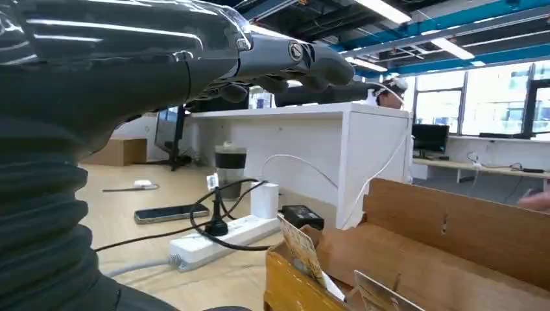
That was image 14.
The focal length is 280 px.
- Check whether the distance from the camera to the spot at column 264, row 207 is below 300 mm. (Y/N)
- N
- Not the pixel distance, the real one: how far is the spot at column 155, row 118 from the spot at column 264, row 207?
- 1230 mm
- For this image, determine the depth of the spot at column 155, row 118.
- 1511 mm
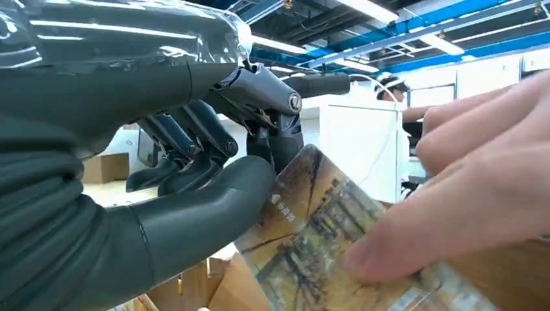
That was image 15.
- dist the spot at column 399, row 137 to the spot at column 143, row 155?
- 1243 mm
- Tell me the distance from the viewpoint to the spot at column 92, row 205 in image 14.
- 662 mm
